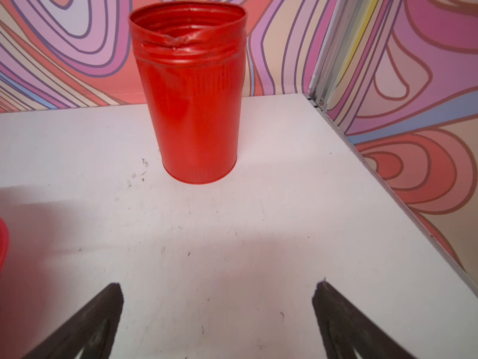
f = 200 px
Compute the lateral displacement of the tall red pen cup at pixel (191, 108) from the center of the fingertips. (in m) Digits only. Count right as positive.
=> -0.023
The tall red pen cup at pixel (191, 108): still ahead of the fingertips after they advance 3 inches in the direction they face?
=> yes
